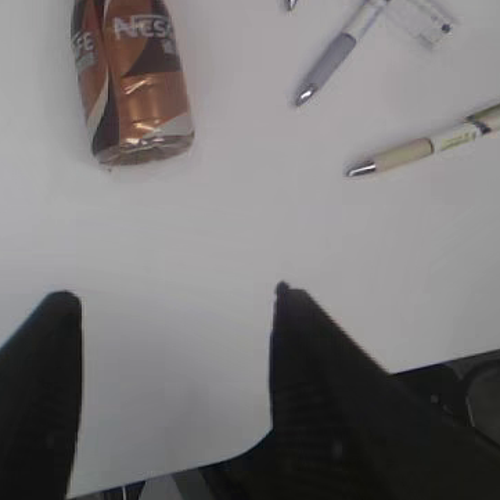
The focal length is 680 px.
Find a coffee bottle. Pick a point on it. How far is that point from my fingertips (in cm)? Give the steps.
Where the fingertips would meet: at (178, 339), depth ≈ 12.0 cm
Coffee bottle: at (132, 85), depth ≈ 34.5 cm
Forward = object depth − fingertip depth = 34.5 − 12.0 = 22.5 cm
Right of the fingertips ≈ -1.9 cm
Down from the fingertips ≈ -7.0 cm
Distance = √(forward² + right² + down²) = √(22.5² + (-1.9)² + (-7.0)²) = 23.6 cm
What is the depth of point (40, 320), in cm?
10.5
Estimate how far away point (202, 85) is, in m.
0.410
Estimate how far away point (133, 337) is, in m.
0.383
